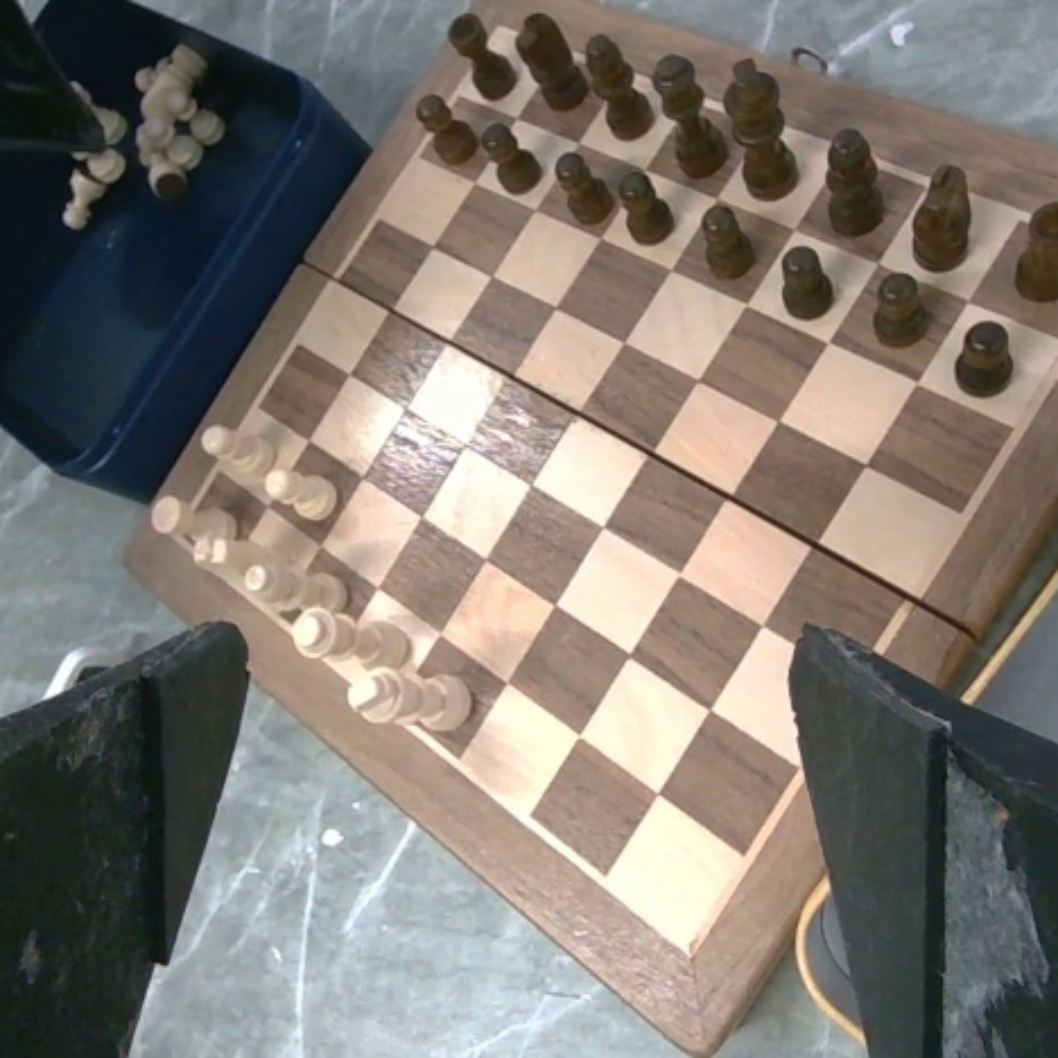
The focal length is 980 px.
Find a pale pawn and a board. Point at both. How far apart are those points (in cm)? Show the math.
Pale pawn: pixel (306, 493), depth ~ 35.5 cm
Board: pixel (586, 584), depth ~ 32.0 cm
Offset across the image ~ 10.5 cm
Depth offset = 35.5 - 32.0 = 3.5 cm
Straight-line distance = sqrt(offset across the image**2 + depth offset**2) = sqrt(10.5**2 + 3.5**2) = 11.1 cm
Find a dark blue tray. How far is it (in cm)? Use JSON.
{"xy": [87, 328], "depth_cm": 47.0}
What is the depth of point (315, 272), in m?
0.39
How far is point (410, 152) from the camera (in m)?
0.39
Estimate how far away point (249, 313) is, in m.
0.39
